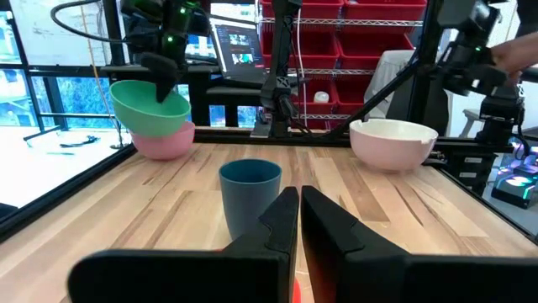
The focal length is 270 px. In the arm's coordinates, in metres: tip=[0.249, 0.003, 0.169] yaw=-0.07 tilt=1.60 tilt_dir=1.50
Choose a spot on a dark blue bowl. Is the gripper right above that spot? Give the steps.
Dark blue bowl: at (250, 196)
Spot straight below the gripper: below the image
Error right in the image ≈ -0.033 m
Error up in the image ≈ 0.175 m
Image right, in the arm's axes = (cos(yaw), sin(yaw)) = (cos(-0.07), sin(-0.07)) = (0.998, -0.070)
Image up, in the arm's axes = (-sin(yaw), cos(yaw)) = (0.070, 0.998)
Move = error right × image right + error up × image up = -0.033 × (0.998, -0.070) + 0.175 × (0.070, 0.998) = (-0.021, 0.177) m
Goal = tip + move = (0.249, 0.003) + (-0.021, 0.177) = (0.228, 0.180) m
Distance to move = √((-0.021)² + 0.177²) = 0.178 m
Lined up (within 0.02 m)? 0.178 ≥ 0.02, so no
